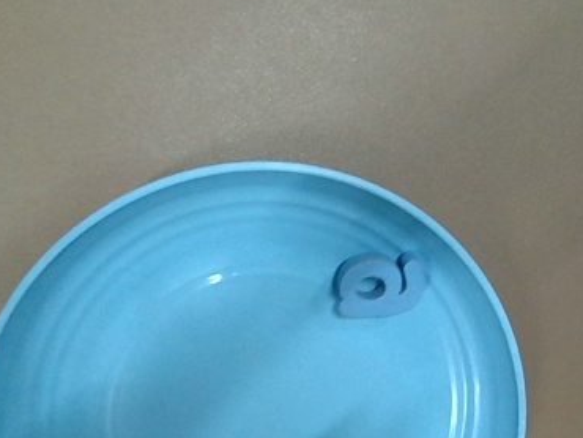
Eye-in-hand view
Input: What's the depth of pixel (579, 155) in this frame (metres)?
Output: Approximately 0.247 meters.
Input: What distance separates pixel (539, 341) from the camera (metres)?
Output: Approximately 0.250 meters.
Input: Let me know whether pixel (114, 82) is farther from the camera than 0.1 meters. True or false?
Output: True.
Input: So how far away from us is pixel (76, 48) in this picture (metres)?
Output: Approximately 0.226 meters.
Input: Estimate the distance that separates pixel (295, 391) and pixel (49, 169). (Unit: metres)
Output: Approximately 0.123 meters.
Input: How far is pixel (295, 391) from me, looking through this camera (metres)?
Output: Approximately 0.237 meters.
